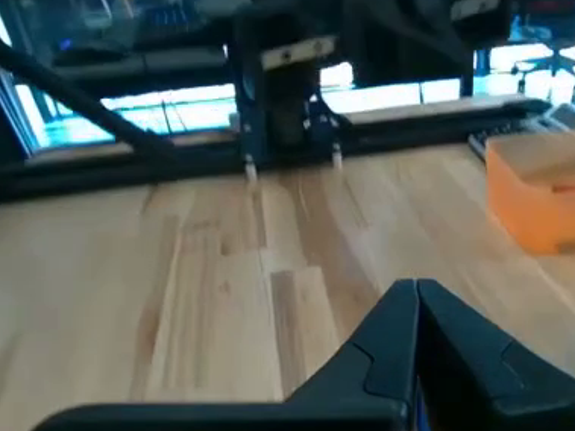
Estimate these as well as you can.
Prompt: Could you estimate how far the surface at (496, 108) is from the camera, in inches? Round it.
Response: 26 inches

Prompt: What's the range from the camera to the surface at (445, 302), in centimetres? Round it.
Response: 9 centimetres

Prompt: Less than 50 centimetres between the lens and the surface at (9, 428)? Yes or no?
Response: yes

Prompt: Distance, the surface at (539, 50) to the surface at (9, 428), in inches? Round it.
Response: 152 inches

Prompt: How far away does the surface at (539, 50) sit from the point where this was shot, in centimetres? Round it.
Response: 335 centimetres

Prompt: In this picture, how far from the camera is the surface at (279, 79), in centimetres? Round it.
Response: 59 centimetres

